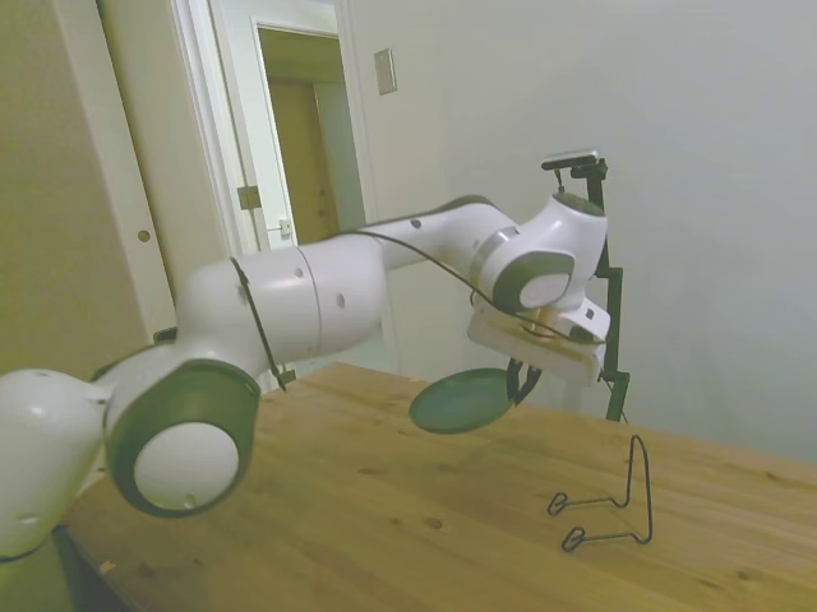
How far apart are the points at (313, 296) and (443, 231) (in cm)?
23.8
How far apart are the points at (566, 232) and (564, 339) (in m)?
0.163
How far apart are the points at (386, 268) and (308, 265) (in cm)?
16.7
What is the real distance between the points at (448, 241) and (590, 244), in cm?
16.6
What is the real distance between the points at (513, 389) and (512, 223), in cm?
29.4
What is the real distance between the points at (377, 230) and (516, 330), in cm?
27.1
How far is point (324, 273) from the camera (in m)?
0.439
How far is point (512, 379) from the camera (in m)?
0.765
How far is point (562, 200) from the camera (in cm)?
57.3
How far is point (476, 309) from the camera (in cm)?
72.4
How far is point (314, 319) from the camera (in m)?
0.440
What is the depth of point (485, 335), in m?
0.740
